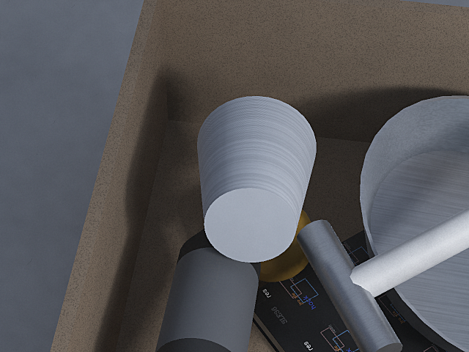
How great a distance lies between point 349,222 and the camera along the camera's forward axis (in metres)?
1.01

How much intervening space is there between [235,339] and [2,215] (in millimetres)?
309

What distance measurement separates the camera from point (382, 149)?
36.11 inches

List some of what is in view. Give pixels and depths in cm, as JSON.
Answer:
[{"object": "bottle", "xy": [209, 301], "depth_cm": 80.6}]

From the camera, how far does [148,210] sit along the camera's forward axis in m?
1.02

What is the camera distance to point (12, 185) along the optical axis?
1.04m

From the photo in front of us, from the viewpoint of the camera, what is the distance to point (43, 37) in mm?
1148

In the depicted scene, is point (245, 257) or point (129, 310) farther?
point (129, 310)

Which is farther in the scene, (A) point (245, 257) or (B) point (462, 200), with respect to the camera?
(B) point (462, 200)

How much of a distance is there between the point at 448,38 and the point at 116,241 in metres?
0.31

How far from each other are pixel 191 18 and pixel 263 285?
0.23 m

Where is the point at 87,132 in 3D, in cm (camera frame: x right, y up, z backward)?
(-13.4, 4.0, -107.5)

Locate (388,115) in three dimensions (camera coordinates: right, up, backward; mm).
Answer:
(134, 53, -1035)

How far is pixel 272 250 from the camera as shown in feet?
2.70

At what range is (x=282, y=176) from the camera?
32.03 inches

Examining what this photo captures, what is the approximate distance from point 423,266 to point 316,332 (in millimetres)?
138

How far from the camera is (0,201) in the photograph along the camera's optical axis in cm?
102.6

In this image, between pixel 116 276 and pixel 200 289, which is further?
pixel 116 276
